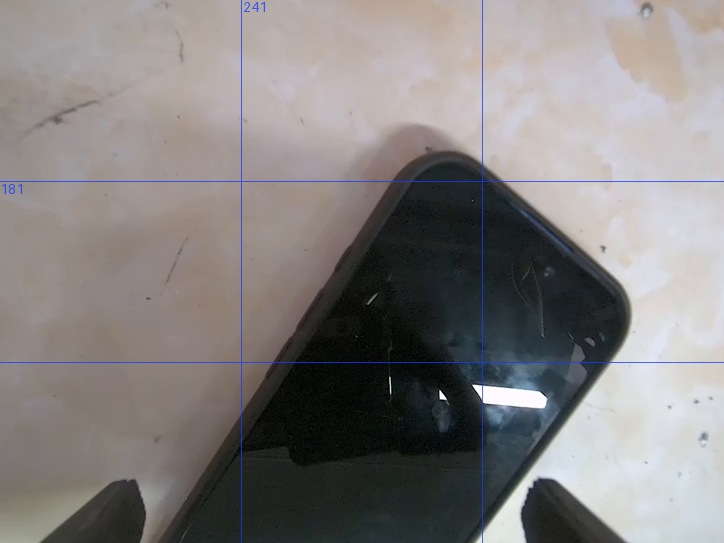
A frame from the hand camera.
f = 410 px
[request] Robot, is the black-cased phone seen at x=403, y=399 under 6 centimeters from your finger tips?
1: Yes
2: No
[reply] 1
